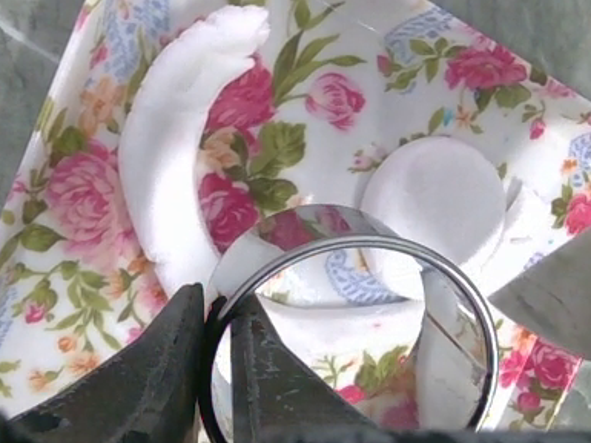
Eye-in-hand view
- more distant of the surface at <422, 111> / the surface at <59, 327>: the surface at <422, 111>
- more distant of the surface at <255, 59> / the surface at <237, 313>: the surface at <255, 59>
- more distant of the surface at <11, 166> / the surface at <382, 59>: the surface at <382, 59>
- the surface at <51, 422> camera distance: 0.072 meters
